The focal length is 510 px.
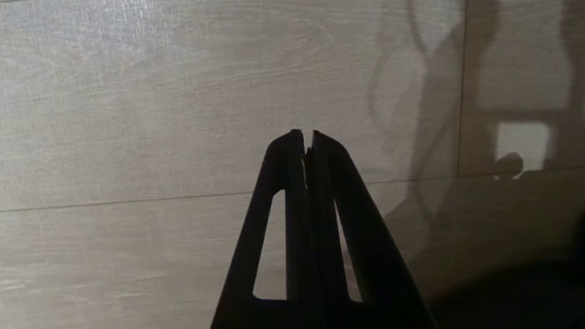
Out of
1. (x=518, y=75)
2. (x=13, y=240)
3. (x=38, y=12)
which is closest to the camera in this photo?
(x=38, y=12)

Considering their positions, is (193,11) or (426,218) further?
(426,218)

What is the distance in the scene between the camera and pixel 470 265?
0.535m

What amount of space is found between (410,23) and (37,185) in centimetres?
37.9

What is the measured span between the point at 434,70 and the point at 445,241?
175mm

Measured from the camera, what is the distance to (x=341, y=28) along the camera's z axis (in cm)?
44.3

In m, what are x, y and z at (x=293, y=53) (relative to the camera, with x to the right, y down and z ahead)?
(0.000, -0.097, 0.448)

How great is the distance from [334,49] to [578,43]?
8.35 inches

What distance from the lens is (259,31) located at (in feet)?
1.444

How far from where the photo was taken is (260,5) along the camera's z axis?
1.419 feet

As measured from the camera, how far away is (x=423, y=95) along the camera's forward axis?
1.534ft

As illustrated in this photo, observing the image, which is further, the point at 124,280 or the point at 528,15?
the point at 124,280

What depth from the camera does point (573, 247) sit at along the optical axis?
20.92 inches

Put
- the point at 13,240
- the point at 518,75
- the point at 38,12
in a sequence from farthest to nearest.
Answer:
1. the point at 13,240
2. the point at 518,75
3. the point at 38,12

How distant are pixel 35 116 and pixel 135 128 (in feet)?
0.308

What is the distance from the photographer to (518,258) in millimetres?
534

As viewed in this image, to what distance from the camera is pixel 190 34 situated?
1.438ft

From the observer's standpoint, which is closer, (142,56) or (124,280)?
(142,56)

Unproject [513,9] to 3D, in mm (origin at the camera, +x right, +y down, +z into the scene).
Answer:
(186, -132, 443)

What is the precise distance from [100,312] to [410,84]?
1.306ft

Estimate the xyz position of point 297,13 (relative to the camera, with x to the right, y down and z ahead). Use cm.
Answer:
(0.4, -12.9, 43.6)

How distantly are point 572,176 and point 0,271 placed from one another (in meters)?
0.586

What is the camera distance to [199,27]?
437mm
